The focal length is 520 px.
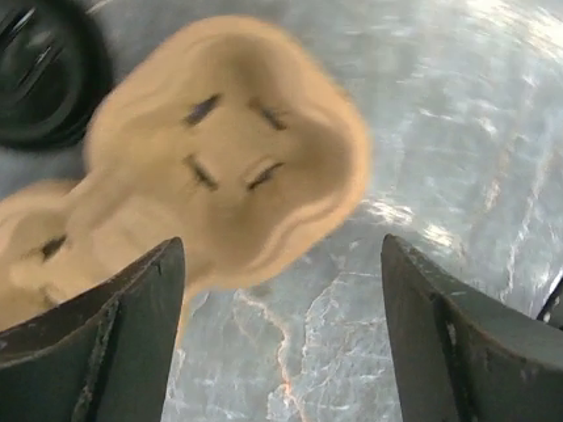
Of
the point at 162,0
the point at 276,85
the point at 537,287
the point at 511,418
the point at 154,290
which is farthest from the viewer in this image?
the point at 537,287

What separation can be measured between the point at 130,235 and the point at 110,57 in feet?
0.314

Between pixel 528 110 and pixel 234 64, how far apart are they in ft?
0.532

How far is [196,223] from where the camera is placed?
24.8 centimetres

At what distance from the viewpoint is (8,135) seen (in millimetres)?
253

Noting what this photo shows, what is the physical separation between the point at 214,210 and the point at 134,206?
4.8 centimetres

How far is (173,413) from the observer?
0.321 m

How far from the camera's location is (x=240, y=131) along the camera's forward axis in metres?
0.253

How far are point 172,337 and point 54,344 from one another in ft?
0.203

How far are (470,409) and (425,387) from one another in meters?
0.027

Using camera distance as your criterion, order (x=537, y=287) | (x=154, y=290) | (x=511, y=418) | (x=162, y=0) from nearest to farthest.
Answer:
(x=511, y=418) < (x=154, y=290) < (x=162, y=0) < (x=537, y=287)

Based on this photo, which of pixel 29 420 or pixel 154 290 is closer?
pixel 29 420

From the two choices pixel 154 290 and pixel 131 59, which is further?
pixel 131 59

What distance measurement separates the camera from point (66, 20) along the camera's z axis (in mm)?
240

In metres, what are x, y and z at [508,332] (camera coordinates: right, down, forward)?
(0.037, 0.020, 0.085)

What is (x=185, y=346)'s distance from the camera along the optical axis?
0.307m

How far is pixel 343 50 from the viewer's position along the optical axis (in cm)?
26.1

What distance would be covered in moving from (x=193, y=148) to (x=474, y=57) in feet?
0.502

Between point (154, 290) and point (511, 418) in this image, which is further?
point (154, 290)

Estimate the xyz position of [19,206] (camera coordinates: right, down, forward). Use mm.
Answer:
(-111, -2, 218)

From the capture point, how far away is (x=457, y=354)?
0.086 m

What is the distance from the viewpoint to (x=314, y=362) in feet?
1.028

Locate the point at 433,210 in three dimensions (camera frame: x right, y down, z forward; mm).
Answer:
(85, 0, 288)
